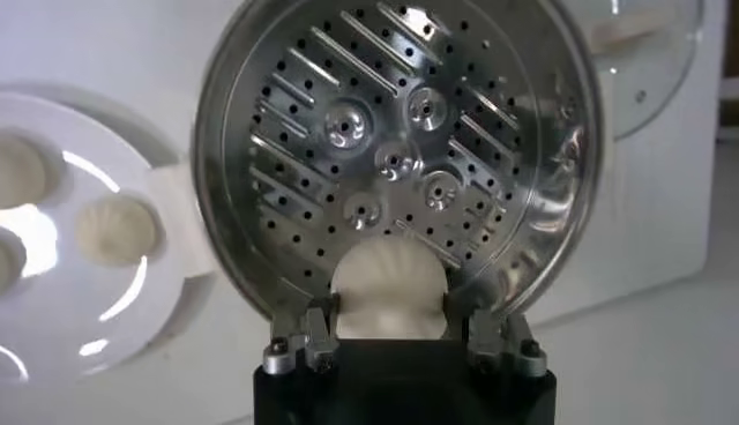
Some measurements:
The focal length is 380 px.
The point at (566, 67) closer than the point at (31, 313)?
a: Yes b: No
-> a: Yes
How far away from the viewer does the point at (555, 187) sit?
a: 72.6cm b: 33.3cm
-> b: 33.3cm
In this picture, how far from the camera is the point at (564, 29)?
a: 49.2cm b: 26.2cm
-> b: 26.2cm
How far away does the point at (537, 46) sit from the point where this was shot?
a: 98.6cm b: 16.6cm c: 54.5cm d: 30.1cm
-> d: 30.1cm
